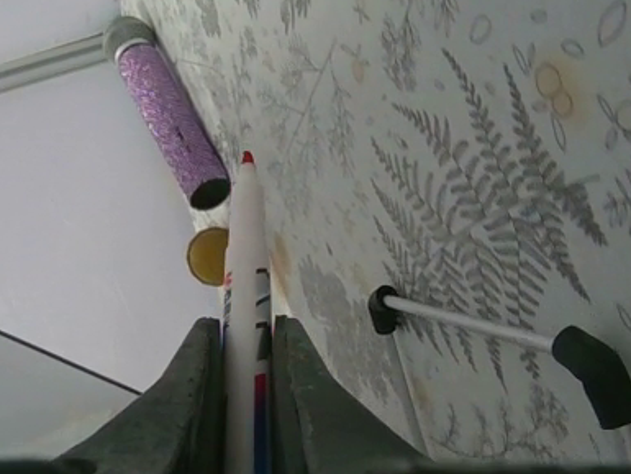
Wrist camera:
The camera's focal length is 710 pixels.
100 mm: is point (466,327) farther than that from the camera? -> Yes.
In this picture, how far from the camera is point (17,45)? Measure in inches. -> 34.1 in.
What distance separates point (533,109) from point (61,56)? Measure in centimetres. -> 87.3 cm.
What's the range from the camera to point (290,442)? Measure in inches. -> 3.3 in.
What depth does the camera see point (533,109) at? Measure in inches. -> 6.9 in.
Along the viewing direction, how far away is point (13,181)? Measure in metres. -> 0.913 m.
